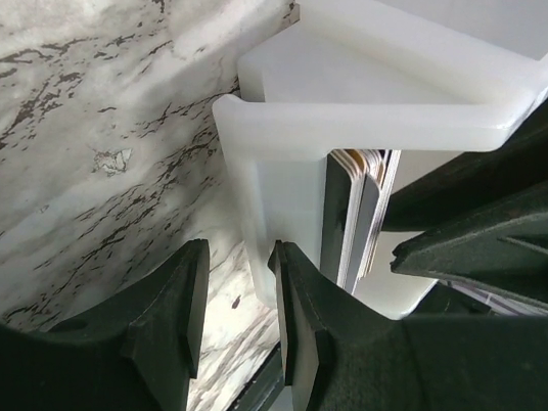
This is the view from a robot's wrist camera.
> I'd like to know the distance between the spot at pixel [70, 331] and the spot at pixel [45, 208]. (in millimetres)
Looks like 41 mm.
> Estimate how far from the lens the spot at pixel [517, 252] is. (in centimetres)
Somewhere near 14.5 cm.
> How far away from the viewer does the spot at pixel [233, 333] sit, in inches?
Estimated at 9.8 in.
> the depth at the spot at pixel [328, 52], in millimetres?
The camera is 125 mm from the spot at pixel [328, 52].
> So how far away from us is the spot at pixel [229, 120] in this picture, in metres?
About 0.104 m from the camera.
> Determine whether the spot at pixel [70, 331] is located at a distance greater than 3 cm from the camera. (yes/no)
Yes.
